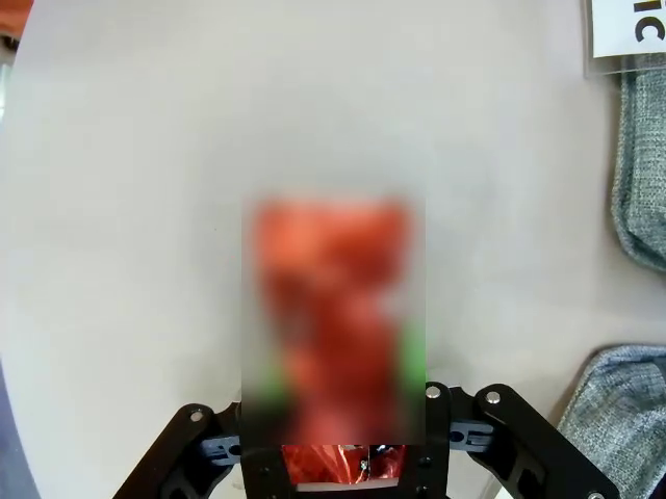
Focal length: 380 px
The can at (330, 313) sits 10.7cm from the camera.
The spot at (623, 94) lies at roughly 13.5cm from the camera.
Of the spot at (361, 216) and the spot at (62, 182), the camera is farther from the spot at (62, 182).
